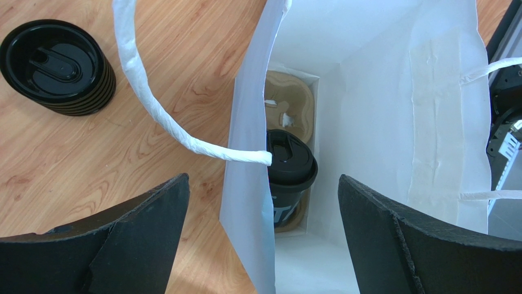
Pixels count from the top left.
Question: In this wrist-cam shot, is the black coffee cup at (55, 66) on the left or the right side of the fingers?
Answer: left

Question: Robot, is the white paper bag at (386, 56) under 40 centimeters from your finger tips?
Answer: Yes

Question: What advance is still needed to bring the fingertips level with the black coffee cup at (55, 66)? I need it in centimetres. Just the number.
Answer: 16.8

